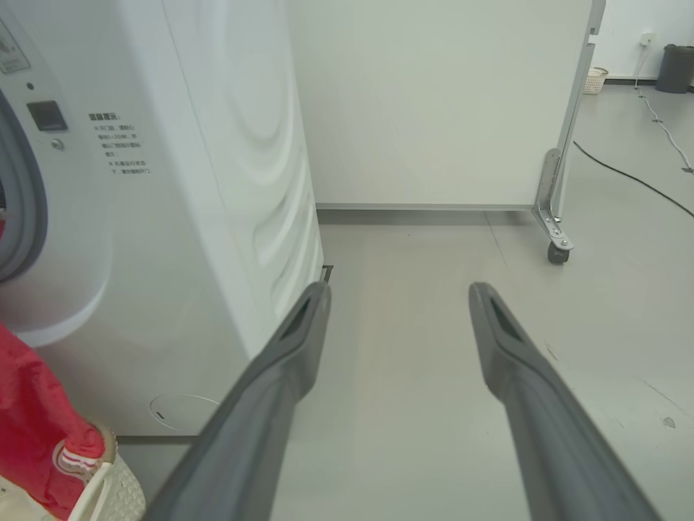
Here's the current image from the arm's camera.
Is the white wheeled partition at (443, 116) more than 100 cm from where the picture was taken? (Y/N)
N
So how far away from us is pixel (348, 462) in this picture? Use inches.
19.5 in
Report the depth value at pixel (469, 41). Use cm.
72.1 cm
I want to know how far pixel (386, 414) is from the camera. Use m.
0.550 m
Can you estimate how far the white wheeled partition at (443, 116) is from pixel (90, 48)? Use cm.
70.1 cm
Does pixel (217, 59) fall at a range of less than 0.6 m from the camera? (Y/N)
Y
